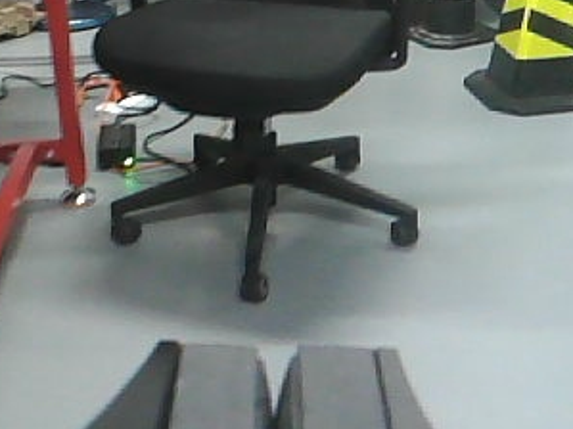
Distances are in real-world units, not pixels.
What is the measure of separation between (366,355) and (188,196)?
190.5cm

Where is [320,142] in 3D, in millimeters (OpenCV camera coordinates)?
(81, -169, 2227)

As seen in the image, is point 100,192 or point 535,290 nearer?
point 535,290

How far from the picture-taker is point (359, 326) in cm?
168.0

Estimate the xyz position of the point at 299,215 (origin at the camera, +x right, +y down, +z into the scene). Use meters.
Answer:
(0.029, 0.002, 2.071)

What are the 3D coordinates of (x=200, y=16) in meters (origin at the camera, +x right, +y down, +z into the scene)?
(-0.171, -0.393, 1.863)

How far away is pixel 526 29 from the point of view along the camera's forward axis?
103.32 inches

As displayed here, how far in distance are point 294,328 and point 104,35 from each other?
684mm

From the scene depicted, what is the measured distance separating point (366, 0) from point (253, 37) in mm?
400

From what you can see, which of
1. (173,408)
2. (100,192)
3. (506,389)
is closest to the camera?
(173,408)

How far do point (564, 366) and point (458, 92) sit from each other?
1.330 m

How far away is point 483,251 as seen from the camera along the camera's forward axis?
1931 millimetres

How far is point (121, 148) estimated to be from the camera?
230.6cm

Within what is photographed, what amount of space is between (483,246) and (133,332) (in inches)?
29.25

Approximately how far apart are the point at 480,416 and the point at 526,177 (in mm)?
921

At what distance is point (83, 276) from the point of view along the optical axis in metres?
1.841

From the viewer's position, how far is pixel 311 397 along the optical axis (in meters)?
0.110

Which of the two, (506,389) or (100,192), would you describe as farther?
(100,192)

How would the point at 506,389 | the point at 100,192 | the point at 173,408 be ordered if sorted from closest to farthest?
the point at 173,408 → the point at 506,389 → the point at 100,192

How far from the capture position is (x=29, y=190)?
2190 millimetres

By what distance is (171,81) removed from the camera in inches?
65.73

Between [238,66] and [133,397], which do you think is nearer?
[133,397]

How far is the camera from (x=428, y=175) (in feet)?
7.430
